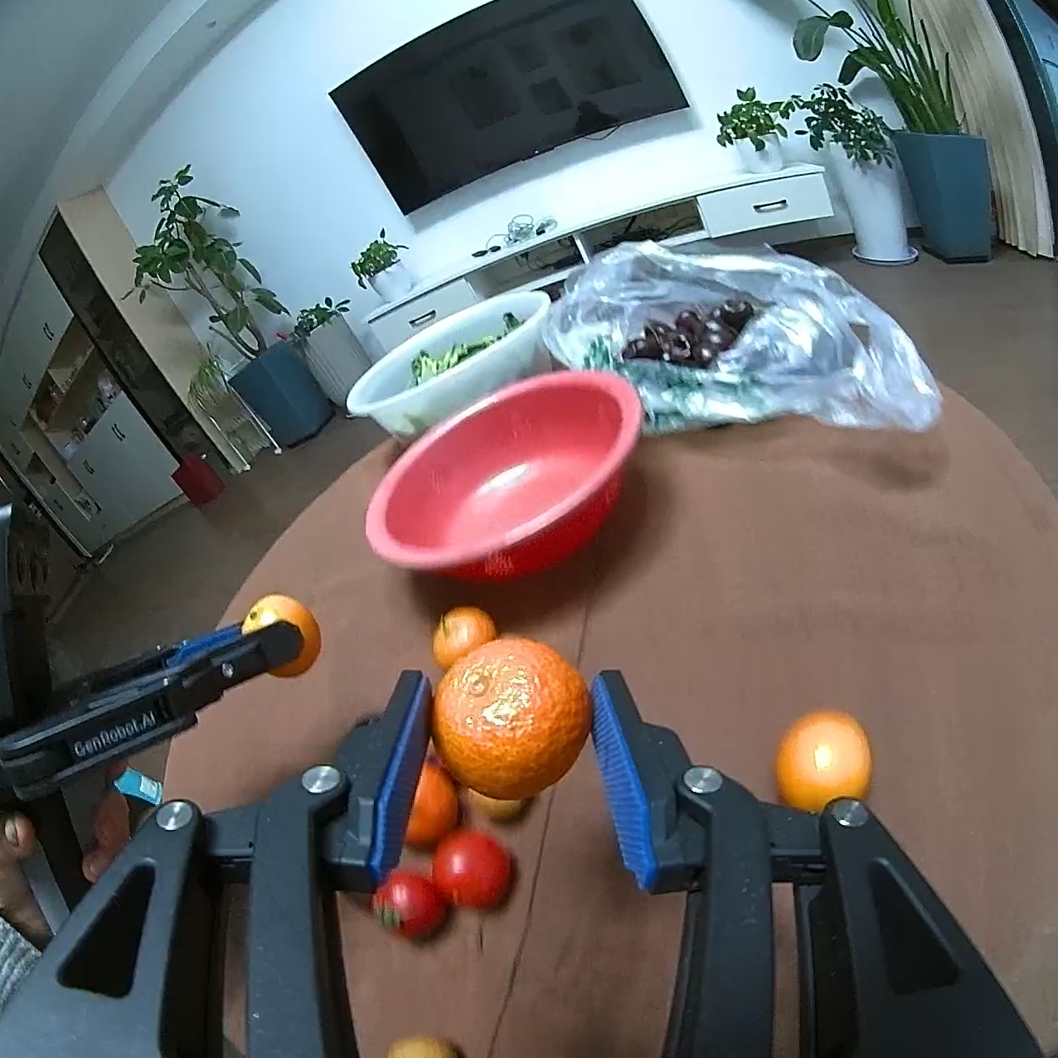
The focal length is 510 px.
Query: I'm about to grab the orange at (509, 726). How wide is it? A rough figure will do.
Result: 4 cm, roughly.
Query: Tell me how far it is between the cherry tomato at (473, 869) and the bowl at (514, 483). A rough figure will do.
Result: About 29 cm apart.
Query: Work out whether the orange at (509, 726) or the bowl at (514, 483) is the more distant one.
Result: It's the bowl.
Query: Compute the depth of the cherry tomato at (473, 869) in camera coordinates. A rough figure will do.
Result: About 17 cm from the camera.
